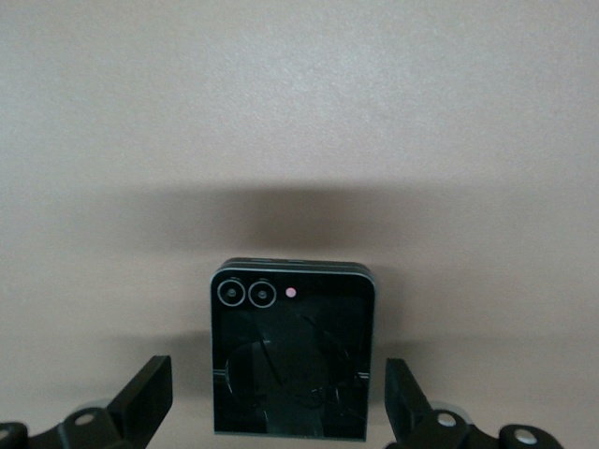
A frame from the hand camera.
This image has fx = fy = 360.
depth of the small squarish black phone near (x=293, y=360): 15.7 cm
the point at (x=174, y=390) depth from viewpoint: 18.1 cm
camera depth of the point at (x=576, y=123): 14.7 cm
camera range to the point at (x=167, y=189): 16.0 cm
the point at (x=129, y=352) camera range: 17.8 cm
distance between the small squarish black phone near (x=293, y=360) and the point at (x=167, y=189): 9.3 cm
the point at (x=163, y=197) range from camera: 16.1 cm
